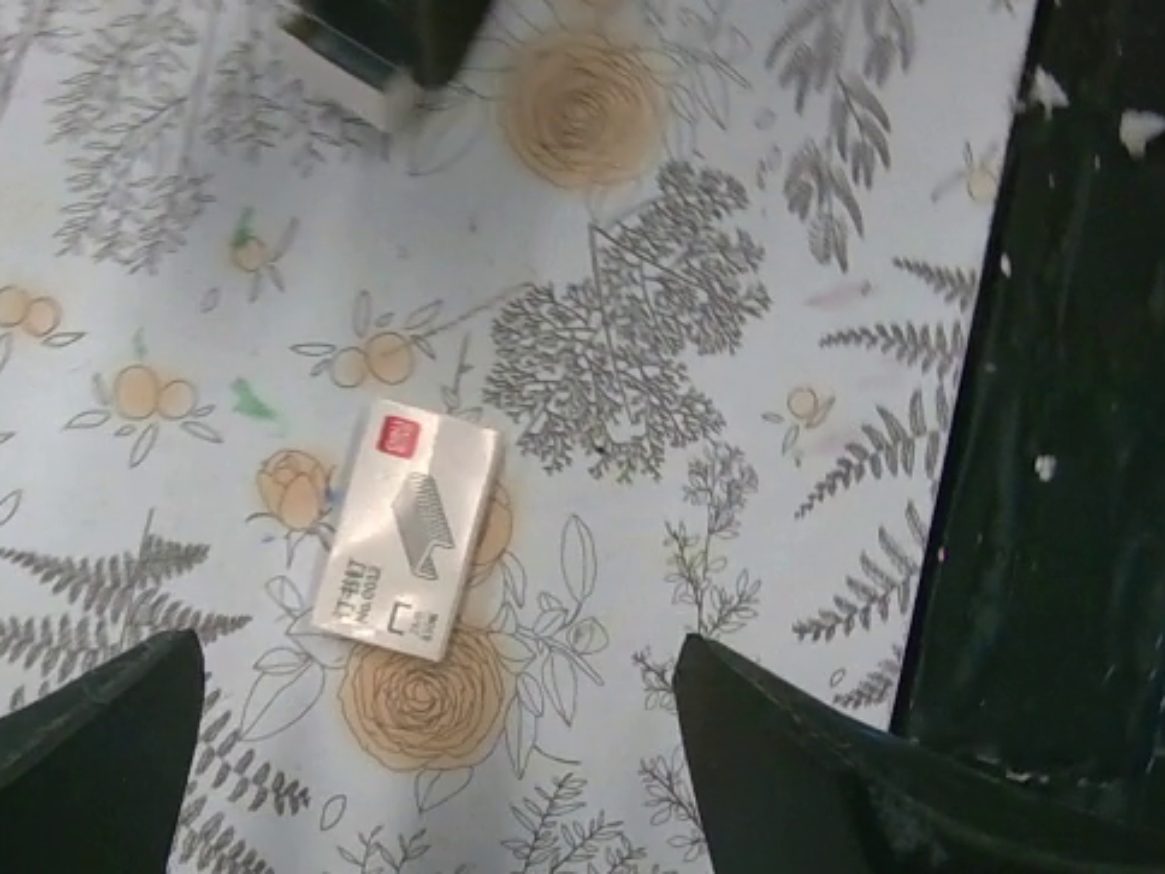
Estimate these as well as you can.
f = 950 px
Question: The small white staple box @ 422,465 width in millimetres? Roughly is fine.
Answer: 30 mm wide.

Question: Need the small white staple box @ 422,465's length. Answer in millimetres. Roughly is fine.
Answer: Roughly 52 mm at its longest.

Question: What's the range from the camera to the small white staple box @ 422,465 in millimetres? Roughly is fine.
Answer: I'd say 211 mm.

